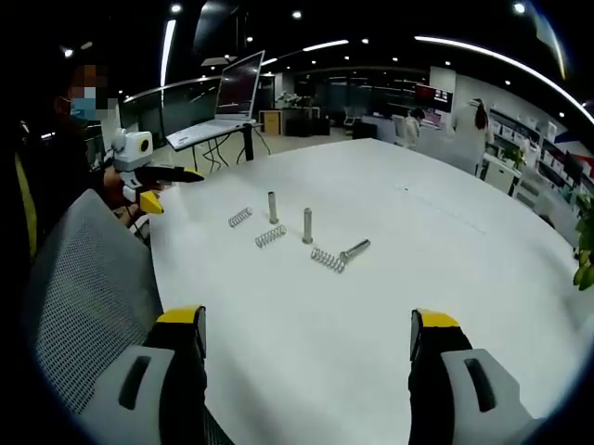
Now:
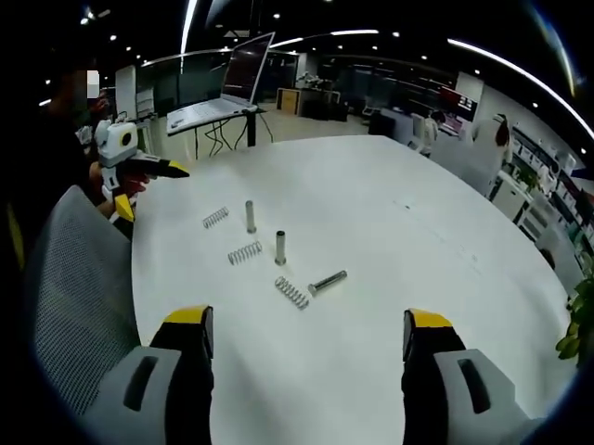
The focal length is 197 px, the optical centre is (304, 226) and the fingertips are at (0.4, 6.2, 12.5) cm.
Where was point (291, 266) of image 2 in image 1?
[319, 242]
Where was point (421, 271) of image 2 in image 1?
[434, 235]
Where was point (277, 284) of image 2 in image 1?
[313, 254]
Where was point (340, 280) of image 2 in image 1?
[365, 247]
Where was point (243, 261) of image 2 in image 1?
[271, 243]
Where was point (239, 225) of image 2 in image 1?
[262, 220]
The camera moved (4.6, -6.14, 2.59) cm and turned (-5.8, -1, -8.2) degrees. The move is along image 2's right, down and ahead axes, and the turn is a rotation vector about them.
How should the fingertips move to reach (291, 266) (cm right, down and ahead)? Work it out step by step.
In image 1: (319, 242)
Lens distortion: small
Corrected for the turn = (319, 242) rotated by (5.8, 1, 8.2) degrees = (321, 224)
Shift in y = 224 − 266 = -42 px
Pixels from centre = 224 − 226 = -2 px
Depth = (focal length × move down − pixels from centre × move ahead) ÷ shift = (197 × (-6.14) − (-2) × 2.59) ÷ (-42) = (-1209.58 − (-5.18)) ÷ (-42) = -1204.4 ÷ (-42) = 28.7 cm
Right of the camera = (x − centre x) × depth ÷ focal length = (291 − 304) × 28.7 ÷ 197 = -1.9 cm
Down from the camera = (y − centre y) × depth ÷ focal length = (266 − 226) × 28.7 ÷ 197 = 5.8 cm
From the fingertips = (right, down, depth) − fingertips = (-1.9, 5.8, 28.7) − (0.4, 6.2, 12.5) = (-2.3, -0.4, 16.2) cm
If I closed now, would that point be between the fingertips? no
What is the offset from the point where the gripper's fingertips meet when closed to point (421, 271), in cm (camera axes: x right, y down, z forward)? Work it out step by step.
In image 1: (434, 235)
Lens distortion: too large to triangulate
Estimated depth ≈ 29.9 cm
Right of the camera ≈ 20.8 cm
Down from the camera ≈ 8.0 cm
From the fingertips = (right, down, depth) − fingertips = (20.8, 8.0, 29.9) − (0.4, 6.2, 12.5) = (20.4, 1.8, 17.4) cm
If I closed now, would that point be between the fingertips? no
